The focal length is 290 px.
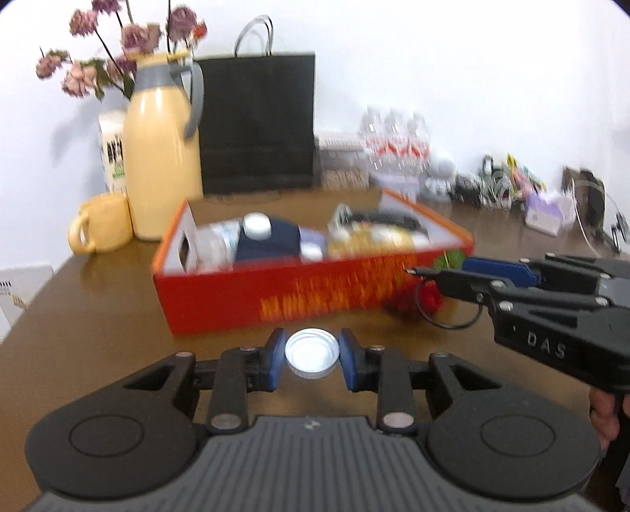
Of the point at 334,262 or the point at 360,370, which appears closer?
the point at 360,370

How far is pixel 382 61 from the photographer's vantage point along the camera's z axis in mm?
597

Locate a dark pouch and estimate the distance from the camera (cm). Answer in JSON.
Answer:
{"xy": [267, 242], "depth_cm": 31.2}

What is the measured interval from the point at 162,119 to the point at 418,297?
0.428m

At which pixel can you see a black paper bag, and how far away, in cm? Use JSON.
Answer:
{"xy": [256, 122], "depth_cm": 53.0}

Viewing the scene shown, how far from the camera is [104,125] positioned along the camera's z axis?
40.7cm

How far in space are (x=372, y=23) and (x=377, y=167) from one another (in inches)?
15.34

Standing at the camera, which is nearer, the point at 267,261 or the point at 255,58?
the point at 267,261

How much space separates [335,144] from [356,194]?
13.2cm

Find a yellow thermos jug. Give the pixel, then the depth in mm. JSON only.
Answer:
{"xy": [161, 166], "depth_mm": 398}

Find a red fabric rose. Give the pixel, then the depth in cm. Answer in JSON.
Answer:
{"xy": [410, 301], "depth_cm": 26.5}

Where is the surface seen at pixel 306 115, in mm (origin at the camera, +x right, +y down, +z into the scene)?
(-13, -293, 534)

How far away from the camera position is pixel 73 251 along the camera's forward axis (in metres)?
0.346

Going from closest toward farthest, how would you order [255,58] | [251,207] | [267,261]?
[267,261], [251,207], [255,58]

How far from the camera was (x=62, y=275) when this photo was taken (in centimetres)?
33.1

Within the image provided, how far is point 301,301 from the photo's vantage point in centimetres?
26.2

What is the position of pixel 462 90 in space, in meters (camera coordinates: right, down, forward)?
(0.427, -0.494, 0.657)

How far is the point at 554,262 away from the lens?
14.7 cm

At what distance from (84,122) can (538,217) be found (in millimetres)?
1174

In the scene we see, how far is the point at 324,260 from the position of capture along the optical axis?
0.807 ft

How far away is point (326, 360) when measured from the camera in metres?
0.125

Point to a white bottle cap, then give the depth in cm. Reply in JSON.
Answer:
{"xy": [311, 357], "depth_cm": 12.6}

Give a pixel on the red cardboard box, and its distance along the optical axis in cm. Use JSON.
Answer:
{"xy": [299, 291], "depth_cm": 25.6}
